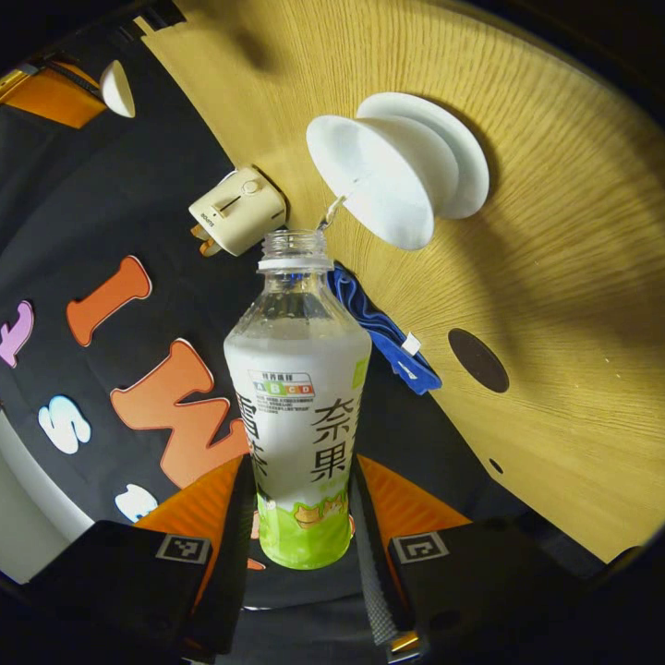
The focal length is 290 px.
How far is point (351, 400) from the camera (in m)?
0.10
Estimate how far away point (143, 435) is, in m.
0.68
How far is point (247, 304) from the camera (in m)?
0.67
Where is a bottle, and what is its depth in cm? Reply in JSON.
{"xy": [295, 344], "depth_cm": 8.9}
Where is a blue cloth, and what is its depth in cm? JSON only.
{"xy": [422, 381], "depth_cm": 52.3}
